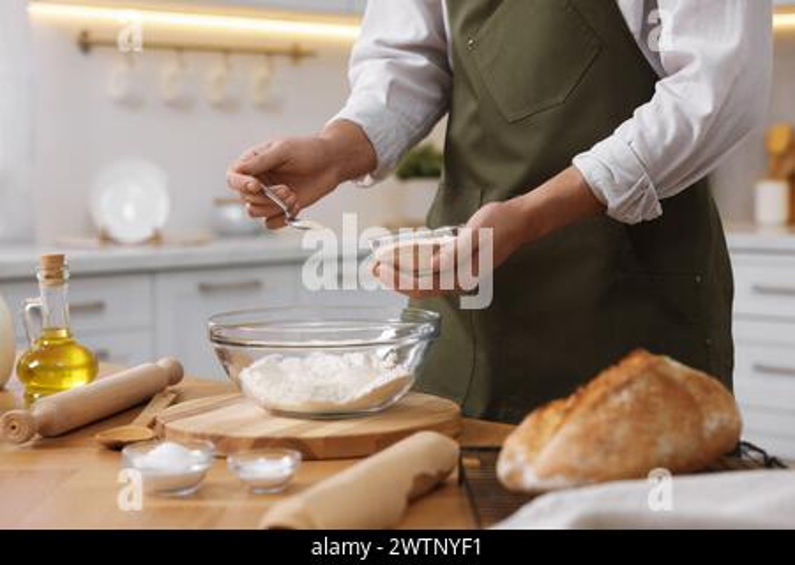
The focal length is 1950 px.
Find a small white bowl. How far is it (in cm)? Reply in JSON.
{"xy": [170, 465], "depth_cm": 198.4}
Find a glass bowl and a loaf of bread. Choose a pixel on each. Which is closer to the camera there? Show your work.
Glass bowl: pixel (324, 357), depth ≈ 224.1 cm
Loaf of bread: pixel (622, 428), depth ≈ 189.7 cm
Compare the depths: 189.7 < 224.1
Closer to the camera: loaf of bread
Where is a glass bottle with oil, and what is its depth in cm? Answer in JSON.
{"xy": [52, 338], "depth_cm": 242.2}
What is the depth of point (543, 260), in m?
2.699
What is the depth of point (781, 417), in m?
4.598
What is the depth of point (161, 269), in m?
4.363
